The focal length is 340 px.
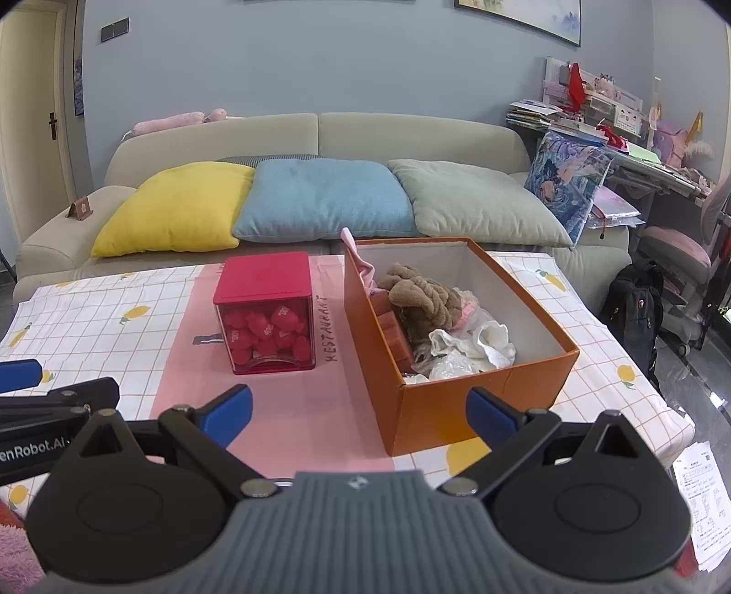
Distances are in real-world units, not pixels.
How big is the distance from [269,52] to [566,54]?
1.594 meters

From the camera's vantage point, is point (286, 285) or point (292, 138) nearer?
point (286, 285)

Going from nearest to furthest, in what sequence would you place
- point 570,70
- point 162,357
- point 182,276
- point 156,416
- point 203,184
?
point 156,416, point 162,357, point 182,276, point 203,184, point 570,70

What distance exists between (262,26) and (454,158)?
1091 mm

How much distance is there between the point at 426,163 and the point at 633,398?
2.893ft

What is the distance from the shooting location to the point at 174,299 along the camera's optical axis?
58.5 centimetres

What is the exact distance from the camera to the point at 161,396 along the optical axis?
0.399m

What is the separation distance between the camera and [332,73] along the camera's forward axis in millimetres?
1289

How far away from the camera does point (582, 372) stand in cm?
45.4

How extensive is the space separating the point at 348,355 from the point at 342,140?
1.117 metres

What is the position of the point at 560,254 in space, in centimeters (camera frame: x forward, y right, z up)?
(87.4, 58.1, 15.7)

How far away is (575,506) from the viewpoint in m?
0.045

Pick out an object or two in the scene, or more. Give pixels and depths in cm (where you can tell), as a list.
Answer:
- red-lidded clear cube (264, 315)
- orange box (434, 415): 32.1 cm
- pink cloth (348, 238): 50.4 cm

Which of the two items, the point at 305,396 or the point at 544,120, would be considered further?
the point at 544,120

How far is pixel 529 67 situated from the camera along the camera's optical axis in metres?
1.318

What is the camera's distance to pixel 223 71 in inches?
47.12

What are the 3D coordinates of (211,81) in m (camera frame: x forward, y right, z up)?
(1.215, -0.694, 1.049)

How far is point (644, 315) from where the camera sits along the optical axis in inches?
32.16
